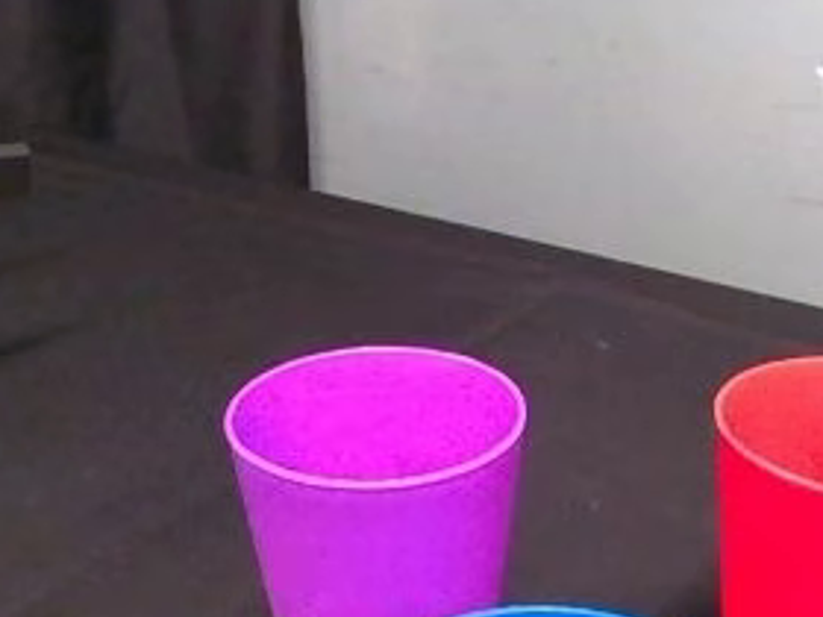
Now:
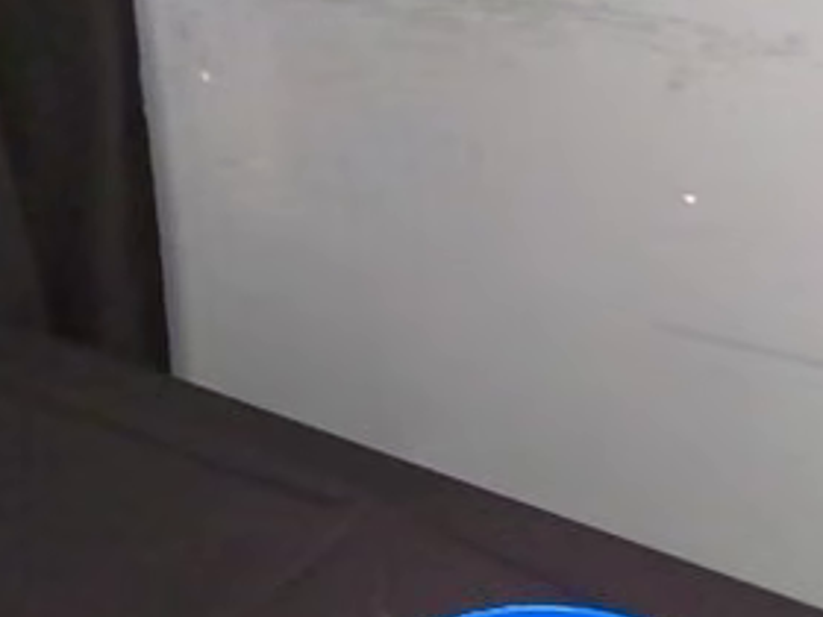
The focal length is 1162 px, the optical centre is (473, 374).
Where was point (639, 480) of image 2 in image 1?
hidden
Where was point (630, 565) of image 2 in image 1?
[806, 317]
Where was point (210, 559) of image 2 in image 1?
[436, 310]
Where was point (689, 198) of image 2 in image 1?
[821, 70]
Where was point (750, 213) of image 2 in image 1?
out of view
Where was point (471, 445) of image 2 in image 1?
hidden
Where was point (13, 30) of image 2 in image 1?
out of view
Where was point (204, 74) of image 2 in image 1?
out of view
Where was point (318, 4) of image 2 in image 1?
out of view
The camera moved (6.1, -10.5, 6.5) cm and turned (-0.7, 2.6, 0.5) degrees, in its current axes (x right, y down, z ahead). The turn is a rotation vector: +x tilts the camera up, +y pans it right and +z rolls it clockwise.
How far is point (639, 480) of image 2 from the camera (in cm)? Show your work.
Match in image 1: hidden, so can't triangulate
Depth by eye ≈ 80.3 cm
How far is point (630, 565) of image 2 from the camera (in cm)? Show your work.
Match in image 1: (806, 317)
Lens distortion: small
Without the rotation = (806, 317) rotated by (0.7, -2.6, -0.5) degrees = (749, 301)
Shift in y = 301 − 565 = -264 px
Pixels from centre = 301 − 374 = -73 px
Depth = (focal length × move down − pixels from centre × move ahead) / shift = (1162 × (-10.5) − (-73) × 6.5) / (-264) = (-12201 − (-474.5)) / (-264) = -11726.5 / (-264) = 44.4 cm
